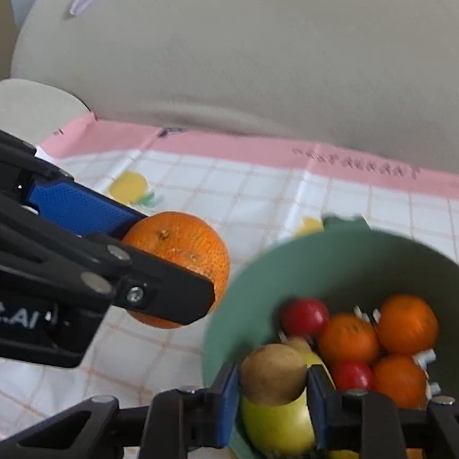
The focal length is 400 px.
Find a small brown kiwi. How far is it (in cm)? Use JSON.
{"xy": [272, 376], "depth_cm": 14.2}
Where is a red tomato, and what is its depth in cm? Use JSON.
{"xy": [304, 316], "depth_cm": 28.9}
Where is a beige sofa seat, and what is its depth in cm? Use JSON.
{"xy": [428, 70], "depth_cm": 46.8}
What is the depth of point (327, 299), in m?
0.314
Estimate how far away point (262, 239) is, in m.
0.380
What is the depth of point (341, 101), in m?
0.518
